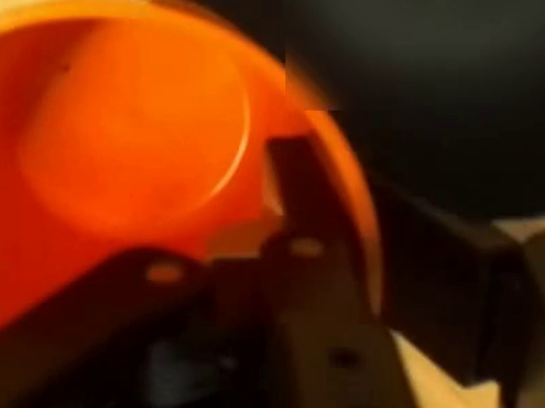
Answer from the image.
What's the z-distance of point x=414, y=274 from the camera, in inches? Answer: 5.7in from the camera.
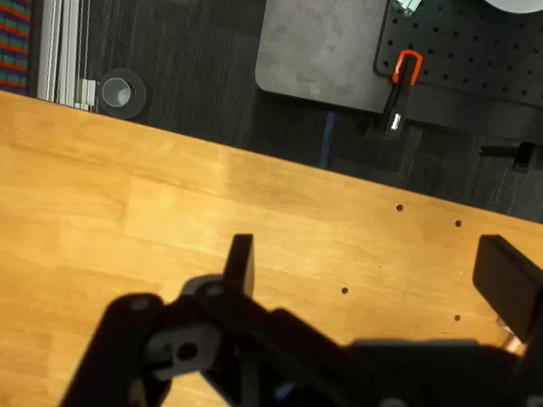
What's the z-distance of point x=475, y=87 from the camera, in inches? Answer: 21.1in from the camera.
